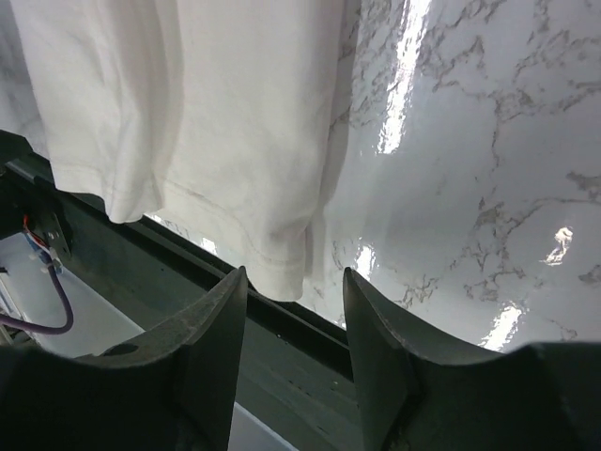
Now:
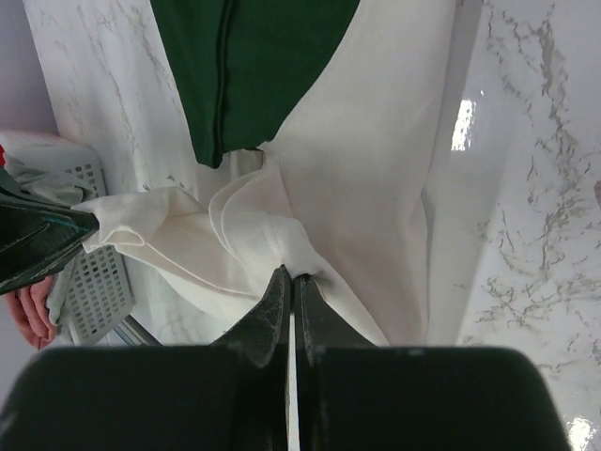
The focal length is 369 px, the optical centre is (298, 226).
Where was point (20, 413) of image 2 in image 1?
on the gripper
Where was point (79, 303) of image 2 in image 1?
out of view
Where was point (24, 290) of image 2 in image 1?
out of view
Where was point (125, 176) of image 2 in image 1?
out of view
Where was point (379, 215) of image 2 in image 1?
out of view
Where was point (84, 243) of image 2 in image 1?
out of view
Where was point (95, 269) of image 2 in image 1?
out of view
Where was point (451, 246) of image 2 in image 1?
out of view
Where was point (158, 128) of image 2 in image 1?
out of view
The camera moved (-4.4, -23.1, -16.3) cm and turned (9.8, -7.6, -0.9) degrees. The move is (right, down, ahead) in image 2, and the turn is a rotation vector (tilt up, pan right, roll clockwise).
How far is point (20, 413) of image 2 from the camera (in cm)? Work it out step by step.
Same point in image 1: it moves with the camera, so can't triangulate
Depth by eye: about 3.1 cm
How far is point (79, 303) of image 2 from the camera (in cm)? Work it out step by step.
Same point in image 1: out of view, so can't triangulate
Depth by eye: about 51.4 cm
